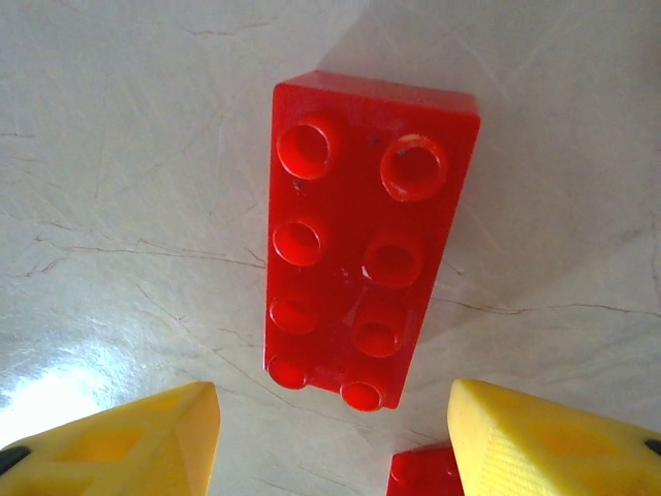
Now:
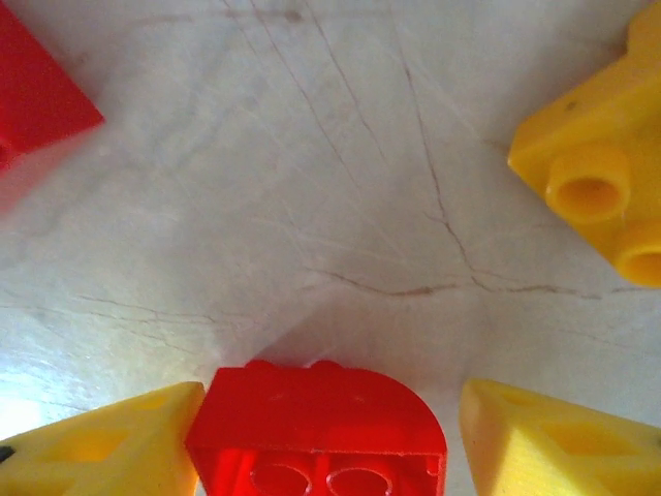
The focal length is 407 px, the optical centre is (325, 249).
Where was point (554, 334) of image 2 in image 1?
out of view
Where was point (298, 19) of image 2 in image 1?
out of view
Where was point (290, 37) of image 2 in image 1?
out of view
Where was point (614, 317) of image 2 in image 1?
out of view
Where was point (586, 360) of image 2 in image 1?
out of view
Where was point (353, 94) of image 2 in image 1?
out of view
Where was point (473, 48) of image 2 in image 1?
out of view
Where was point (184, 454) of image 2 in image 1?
on the gripper
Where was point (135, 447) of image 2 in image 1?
on the gripper
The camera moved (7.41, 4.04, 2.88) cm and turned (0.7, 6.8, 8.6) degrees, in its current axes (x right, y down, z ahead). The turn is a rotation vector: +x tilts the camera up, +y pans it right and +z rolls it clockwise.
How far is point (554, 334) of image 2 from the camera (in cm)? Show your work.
In image 1: out of view, so can't triangulate
Estimated depth ≈ 8.3 cm
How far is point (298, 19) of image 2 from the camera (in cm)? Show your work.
In image 1: out of view, so can't triangulate
Estimated depth ≈ 6.0 cm
